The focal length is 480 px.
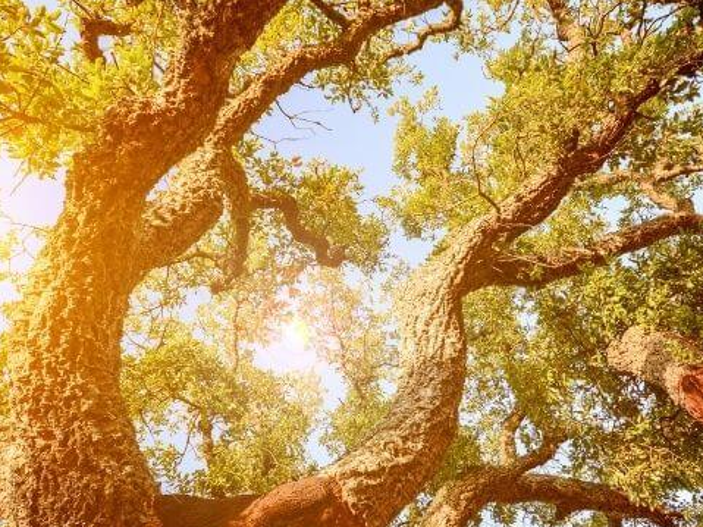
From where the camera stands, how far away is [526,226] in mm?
7441

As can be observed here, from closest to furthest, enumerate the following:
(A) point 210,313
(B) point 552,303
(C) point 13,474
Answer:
(C) point 13,474
(B) point 552,303
(A) point 210,313

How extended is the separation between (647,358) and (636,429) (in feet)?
3.93

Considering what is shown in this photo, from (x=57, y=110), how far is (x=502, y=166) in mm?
8115

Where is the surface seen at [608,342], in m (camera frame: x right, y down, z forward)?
(4.39, 1.35, 7.64)

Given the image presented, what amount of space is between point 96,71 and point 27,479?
390 cm

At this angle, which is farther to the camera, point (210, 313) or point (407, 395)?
point (210, 313)

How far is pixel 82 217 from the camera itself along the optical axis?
4.45 m

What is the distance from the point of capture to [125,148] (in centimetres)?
460

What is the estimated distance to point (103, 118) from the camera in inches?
183

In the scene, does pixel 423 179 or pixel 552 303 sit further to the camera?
pixel 423 179

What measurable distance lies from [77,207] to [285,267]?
8.34 m

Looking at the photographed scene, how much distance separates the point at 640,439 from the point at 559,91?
17.9 feet

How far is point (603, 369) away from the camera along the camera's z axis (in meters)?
7.88

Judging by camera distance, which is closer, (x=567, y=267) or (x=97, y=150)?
(x=97, y=150)

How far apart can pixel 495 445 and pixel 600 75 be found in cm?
941

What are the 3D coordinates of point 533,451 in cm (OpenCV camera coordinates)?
(402, 413, 985)

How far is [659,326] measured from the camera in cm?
670

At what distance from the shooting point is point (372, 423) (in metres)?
11.4

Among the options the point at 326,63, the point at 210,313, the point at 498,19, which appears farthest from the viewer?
the point at 210,313

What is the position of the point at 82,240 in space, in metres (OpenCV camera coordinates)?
(-2.28, -0.18, 4.37)

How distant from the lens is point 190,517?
3.68 meters

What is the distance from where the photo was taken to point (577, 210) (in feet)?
36.4
